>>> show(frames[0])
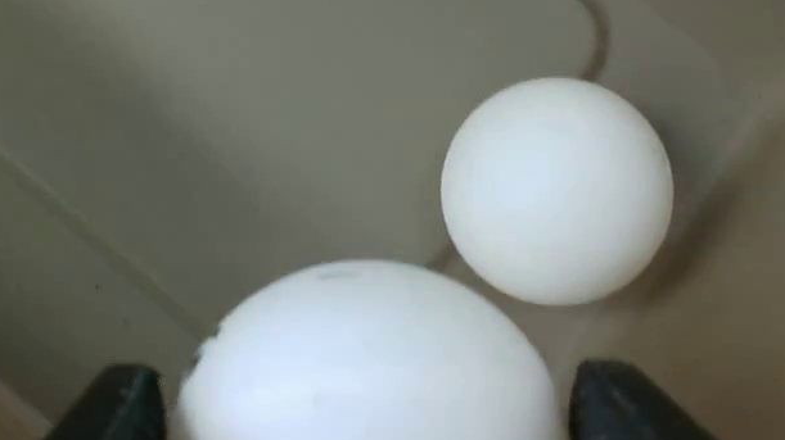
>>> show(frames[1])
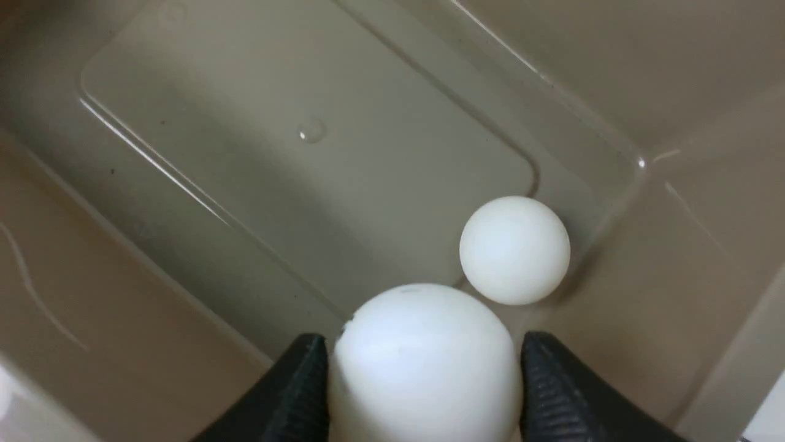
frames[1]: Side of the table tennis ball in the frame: right.
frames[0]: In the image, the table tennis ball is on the right.
